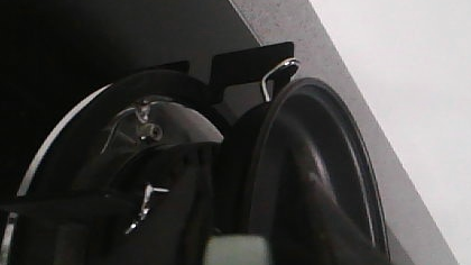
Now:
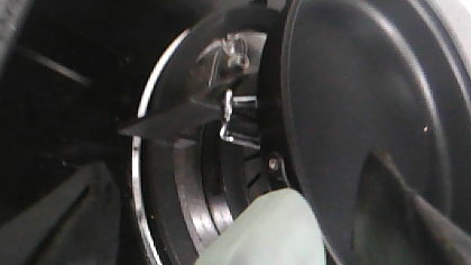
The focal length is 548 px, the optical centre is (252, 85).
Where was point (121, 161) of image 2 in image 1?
out of view
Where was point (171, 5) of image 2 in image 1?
[87, 56]
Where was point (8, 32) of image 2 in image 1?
out of view
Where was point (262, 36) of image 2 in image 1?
[182, 109]
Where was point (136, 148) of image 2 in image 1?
[11, 220]
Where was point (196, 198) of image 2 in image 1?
out of view
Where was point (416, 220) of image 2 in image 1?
on the gripper
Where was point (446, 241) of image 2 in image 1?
on the gripper
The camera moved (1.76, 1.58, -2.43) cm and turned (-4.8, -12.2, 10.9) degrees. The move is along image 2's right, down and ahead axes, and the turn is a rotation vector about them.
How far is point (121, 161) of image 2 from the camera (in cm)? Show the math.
Same point in image 1: out of view, so can't triangulate
Estimated depth ≈ 23.5 cm
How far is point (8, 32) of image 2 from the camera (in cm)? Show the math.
Same point in image 1: out of view, so can't triangulate
Estimated depth ≈ 21.6 cm
